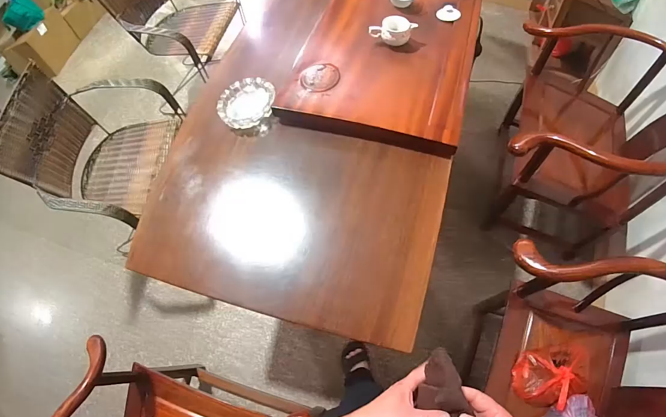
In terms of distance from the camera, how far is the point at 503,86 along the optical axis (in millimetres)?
1972

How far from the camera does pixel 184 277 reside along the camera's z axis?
2.667 ft

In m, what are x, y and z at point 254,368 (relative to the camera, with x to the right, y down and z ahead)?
(-0.332, 0.643, 1.396)

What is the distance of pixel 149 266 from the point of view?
0.818m

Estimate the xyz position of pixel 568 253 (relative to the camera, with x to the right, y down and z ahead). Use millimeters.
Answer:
(1065, 170, 1429)

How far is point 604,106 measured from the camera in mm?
1257

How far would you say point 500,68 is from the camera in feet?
6.558

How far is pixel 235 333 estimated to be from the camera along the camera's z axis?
4.867ft

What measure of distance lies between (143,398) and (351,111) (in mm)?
1041

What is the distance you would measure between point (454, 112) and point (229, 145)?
0.555 meters

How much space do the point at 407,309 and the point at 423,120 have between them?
1.400 ft

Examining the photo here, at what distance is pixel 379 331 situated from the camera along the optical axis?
703 mm

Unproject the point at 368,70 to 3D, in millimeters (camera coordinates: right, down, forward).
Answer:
(85, -365, 923)

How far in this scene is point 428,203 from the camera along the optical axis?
0.785 meters

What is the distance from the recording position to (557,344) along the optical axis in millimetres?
871
